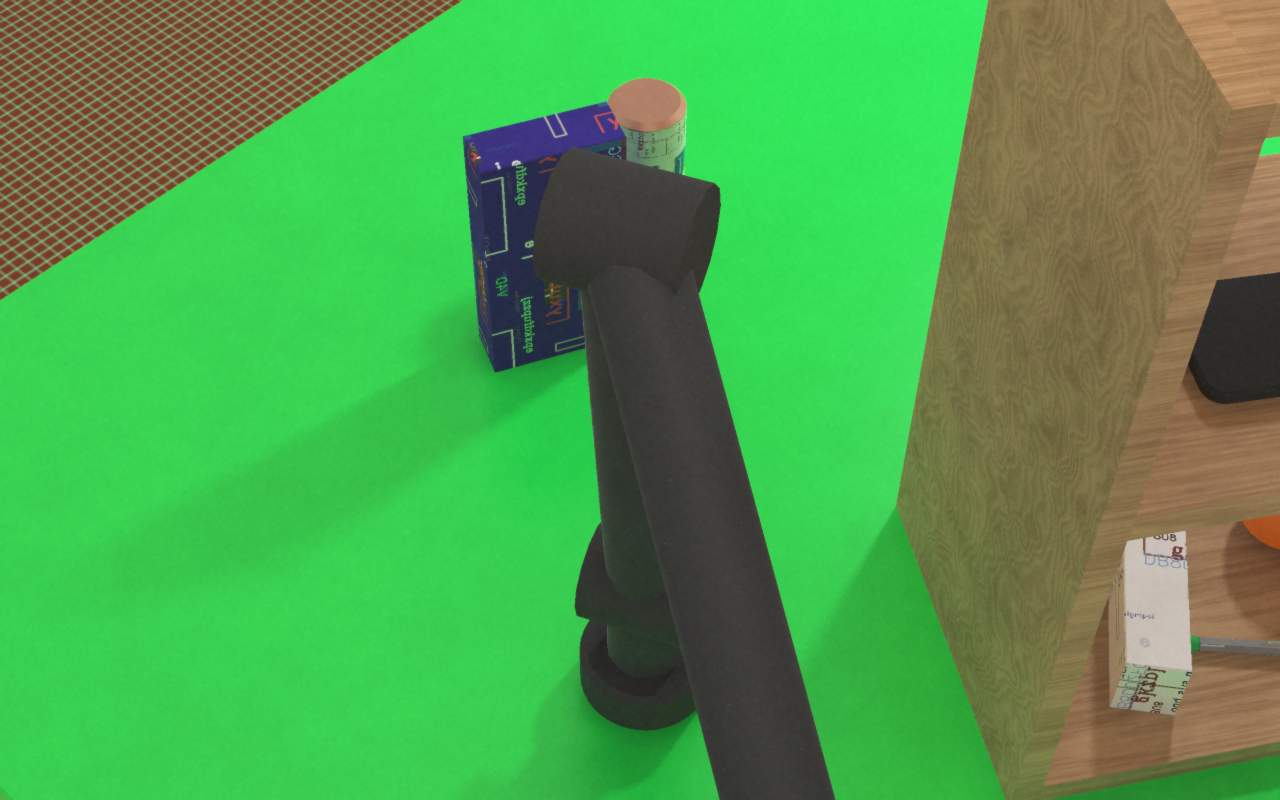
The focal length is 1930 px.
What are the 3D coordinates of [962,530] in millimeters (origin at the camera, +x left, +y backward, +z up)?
(-184, -1103, -75)

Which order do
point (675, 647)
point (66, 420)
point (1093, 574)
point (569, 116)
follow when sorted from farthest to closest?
point (66, 420)
point (569, 116)
point (675, 647)
point (1093, 574)

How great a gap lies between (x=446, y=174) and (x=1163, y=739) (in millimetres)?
659

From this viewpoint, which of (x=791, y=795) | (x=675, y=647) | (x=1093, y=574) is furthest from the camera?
(x=675, y=647)

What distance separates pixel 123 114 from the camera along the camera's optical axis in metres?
2.701

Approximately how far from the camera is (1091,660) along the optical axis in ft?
3.748

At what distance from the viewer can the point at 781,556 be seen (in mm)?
1210

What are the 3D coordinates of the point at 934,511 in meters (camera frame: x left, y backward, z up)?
(-0.176, -1.153, -0.067)

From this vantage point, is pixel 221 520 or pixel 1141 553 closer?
pixel 1141 553

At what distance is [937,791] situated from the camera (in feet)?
3.625

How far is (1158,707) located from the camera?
1114 millimetres

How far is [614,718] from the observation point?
112.3 cm

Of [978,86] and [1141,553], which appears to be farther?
[1141,553]

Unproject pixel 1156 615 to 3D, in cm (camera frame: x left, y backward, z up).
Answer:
(-29.6, -110.7, -12.4)

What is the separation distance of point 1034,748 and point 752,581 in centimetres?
34.7

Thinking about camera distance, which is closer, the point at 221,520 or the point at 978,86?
the point at 978,86

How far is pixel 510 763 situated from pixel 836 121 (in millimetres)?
599

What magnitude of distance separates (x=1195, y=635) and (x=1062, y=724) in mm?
164

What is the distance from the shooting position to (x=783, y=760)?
751 mm

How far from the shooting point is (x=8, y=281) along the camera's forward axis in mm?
2491

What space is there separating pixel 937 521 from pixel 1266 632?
0.209 m

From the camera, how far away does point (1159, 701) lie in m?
1.109

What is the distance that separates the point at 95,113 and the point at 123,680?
1.715 metres
